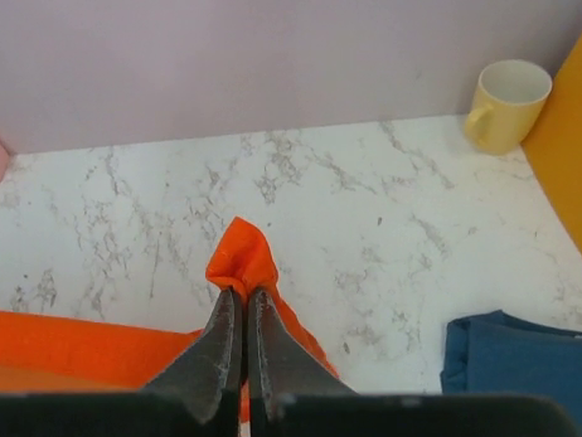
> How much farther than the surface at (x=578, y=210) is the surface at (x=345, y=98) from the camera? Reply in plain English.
The surface at (x=345, y=98) sits 4.4 in further back.
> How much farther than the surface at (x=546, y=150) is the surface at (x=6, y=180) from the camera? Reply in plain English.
The surface at (x=6, y=180) sits 4.3 in further back.
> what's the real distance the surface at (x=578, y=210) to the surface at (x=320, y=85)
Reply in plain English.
It comes to 13.8 in.
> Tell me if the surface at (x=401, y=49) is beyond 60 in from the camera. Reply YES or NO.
NO
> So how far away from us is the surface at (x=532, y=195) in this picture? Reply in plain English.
About 25.1 in from the camera.
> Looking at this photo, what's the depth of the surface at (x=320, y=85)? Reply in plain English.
26.7 in.
